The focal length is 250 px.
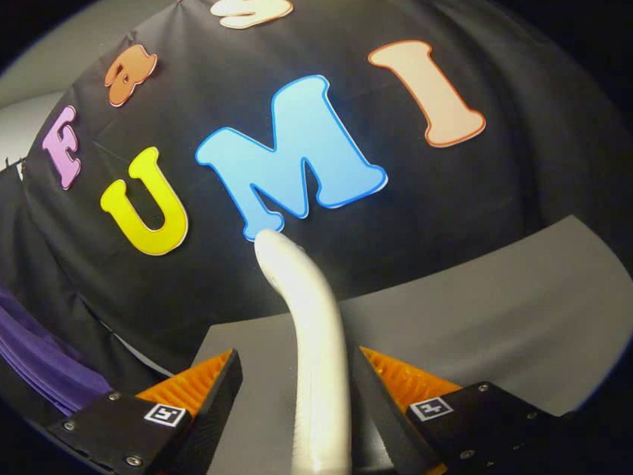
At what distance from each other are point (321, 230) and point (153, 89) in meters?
0.641

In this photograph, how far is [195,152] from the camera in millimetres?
514

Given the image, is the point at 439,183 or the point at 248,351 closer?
the point at 248,351

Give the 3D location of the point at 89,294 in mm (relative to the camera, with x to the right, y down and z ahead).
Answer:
(-842, 236, 605)

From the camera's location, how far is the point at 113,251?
2.085ft

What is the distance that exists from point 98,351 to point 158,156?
2.228 feet

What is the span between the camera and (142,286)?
683 mm

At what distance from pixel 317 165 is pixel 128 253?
674mm

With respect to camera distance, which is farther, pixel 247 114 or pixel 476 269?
pixel 247 114

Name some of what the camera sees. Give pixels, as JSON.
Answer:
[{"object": "steamer", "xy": [319, 359]}, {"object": "purple garment", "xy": [22, 336]}]

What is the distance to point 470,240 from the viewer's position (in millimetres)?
538

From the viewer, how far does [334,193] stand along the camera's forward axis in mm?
530

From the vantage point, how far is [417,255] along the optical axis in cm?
57.1

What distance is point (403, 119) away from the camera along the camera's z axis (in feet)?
1.447

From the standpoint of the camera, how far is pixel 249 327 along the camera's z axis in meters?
0.339

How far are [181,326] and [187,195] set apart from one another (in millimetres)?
532

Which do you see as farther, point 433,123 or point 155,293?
point 155,293

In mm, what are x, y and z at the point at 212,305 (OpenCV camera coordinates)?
(-321, 241, 692)
